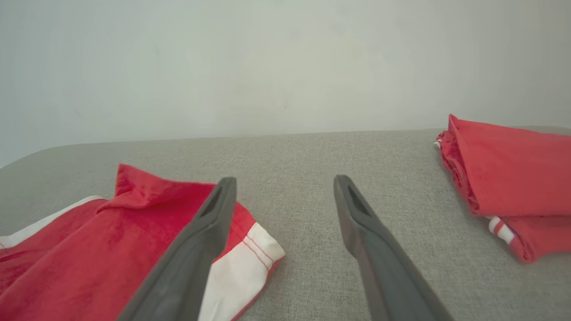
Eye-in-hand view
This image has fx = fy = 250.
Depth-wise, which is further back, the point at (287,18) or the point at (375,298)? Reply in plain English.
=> Between the point at (375,298) and the point at (287,18), the one that lies farther from the camera is the point at (287,18).
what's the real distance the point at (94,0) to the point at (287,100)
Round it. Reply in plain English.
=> Straight-line distance, the point at (94,0) to the point at (287,100): 45 centimeters.
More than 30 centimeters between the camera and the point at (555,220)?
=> No
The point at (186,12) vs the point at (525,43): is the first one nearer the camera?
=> No
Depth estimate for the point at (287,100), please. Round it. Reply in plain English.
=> Relative to the camera, the point at (287,100) sits at a depth of 54 centimeters.
